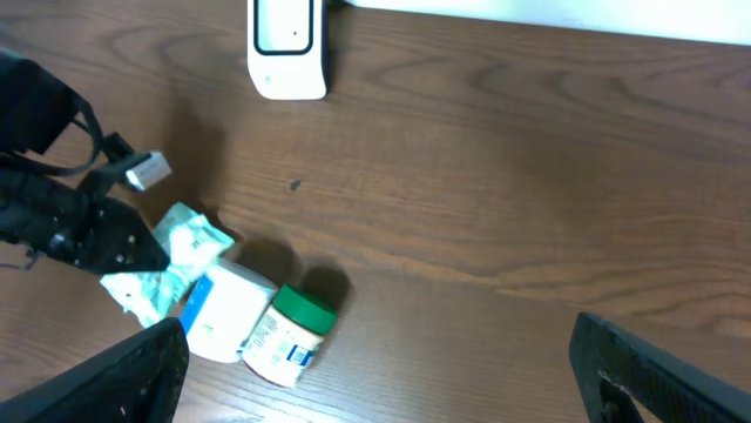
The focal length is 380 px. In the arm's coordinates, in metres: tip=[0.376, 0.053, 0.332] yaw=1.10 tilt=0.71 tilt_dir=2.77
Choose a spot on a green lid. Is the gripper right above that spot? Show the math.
Green lid: at (306, 310)
Spot straight below the gripper: (400, 327)
Offset right in the image ≈ -0.090 m
Offset up in the image ≈ 0.016 m
Image right, in the arm's axes = (cos(yaw), sin(yaw)) = (cos(1.10), sin(1.10)) = (0.454, 0.891)
Image up, in the arm's axes = (-sin(yaw), cos(yaw)) = (-0.891, 0.454)
Move = offset right × image right + offset up × image up = -0.090 × (0.454, 0.891) + 0.016 × (-0.891, 0.454) = (-0.055, -0.073) m
Target = tip + move = (0.376, 0.053) + (-0.055, -0.073) = (0.321, -0.020) m
Distance to move = √((-0.055)² + (-0.073)²) = 0.091 m
Lined up (within 0.02 m)? 0.091 ≥ 0.02, so no
